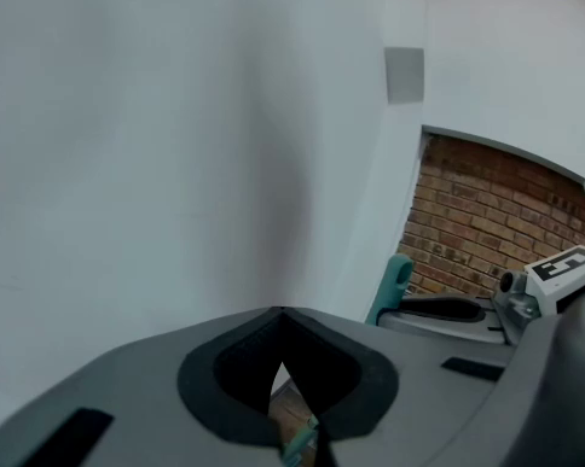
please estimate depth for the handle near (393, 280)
Approx. 14.3 centimetres.

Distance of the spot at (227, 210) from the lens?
Approx. 20.8 centimetres.

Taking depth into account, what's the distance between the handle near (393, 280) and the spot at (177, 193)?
Approx. 20.9 centimetres.

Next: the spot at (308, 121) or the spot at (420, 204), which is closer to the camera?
The spot at (308, 121).

